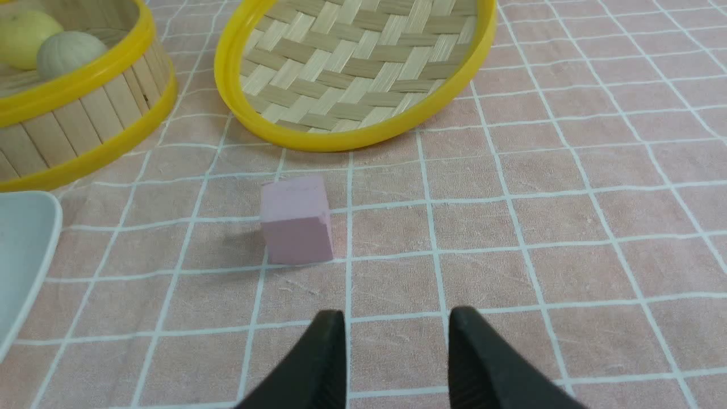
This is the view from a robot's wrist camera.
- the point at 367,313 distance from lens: 0.260 meters
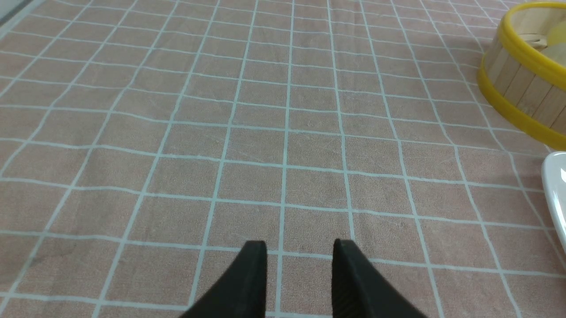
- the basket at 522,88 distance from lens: 0.373 meters
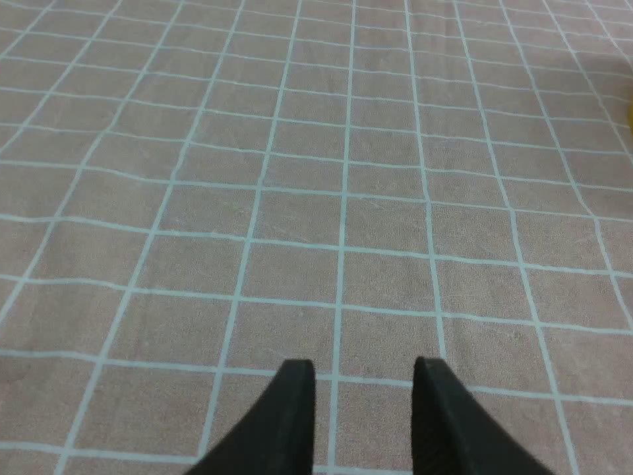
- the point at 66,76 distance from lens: 0.417 meters
